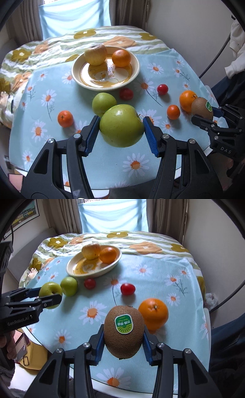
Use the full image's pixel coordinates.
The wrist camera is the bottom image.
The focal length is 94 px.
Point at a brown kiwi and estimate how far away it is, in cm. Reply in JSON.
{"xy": [124, 332], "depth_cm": 9.1}
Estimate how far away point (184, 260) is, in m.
0.294
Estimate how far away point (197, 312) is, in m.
0.183
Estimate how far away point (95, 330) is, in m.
0.187
